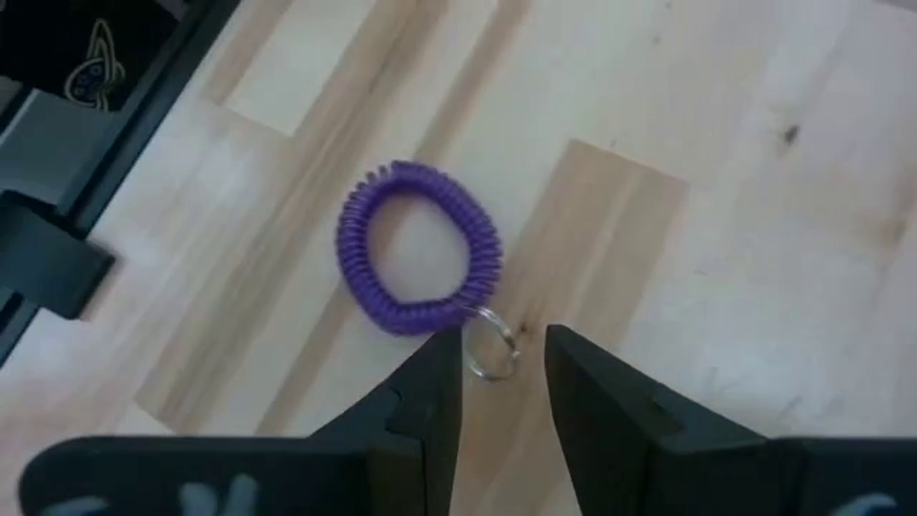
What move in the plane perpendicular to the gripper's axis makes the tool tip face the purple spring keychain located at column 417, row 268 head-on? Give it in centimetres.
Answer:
2.4 cm to the left and 0.4 cm up
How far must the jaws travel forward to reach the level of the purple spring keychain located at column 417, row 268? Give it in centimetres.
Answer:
3.5 cm
